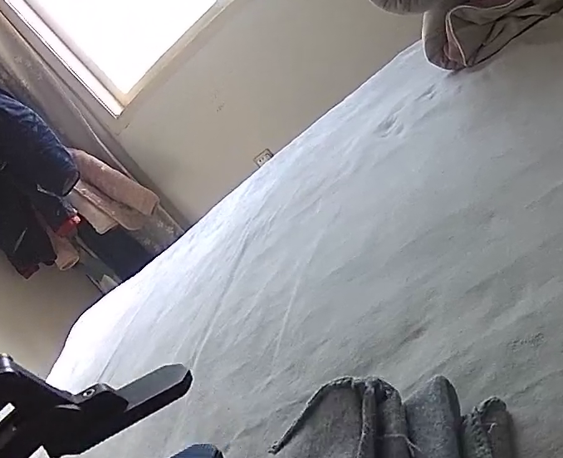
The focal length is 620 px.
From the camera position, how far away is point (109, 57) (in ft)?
8.762

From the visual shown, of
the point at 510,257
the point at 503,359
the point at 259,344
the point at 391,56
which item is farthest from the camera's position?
the point at 391,56

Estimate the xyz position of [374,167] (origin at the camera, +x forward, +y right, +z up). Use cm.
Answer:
(78.0, 11.6, 7.9)

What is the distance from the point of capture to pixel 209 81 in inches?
99.44

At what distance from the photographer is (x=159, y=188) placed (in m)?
2.756

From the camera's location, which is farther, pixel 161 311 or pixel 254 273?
pixel 161 311

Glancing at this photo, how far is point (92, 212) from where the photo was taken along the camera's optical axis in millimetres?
2558

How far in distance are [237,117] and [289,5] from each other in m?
0.512

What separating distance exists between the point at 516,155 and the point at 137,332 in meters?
0.851

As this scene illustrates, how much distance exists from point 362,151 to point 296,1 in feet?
5.387

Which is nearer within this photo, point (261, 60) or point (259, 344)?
point (259, 344)

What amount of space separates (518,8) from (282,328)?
536 mm

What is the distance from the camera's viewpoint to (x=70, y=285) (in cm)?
273.7

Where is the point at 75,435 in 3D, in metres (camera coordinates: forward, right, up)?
(0.200, -0.075, -0.068)

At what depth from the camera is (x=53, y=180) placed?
2.390m

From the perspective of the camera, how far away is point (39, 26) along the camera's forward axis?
8.396 ft

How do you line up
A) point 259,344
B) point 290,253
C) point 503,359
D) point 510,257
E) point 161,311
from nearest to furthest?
point 503,359 < point 510,257 < point 259,344 < point 290,253 < point 161,311

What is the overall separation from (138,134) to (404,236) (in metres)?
2.312

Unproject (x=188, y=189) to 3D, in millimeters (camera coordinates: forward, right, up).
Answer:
(2734, -416, 178)

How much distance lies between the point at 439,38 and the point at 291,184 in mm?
366

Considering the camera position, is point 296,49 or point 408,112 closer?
point 408,112

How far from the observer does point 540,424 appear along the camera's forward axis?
0.250m

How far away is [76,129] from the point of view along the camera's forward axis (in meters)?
2.618
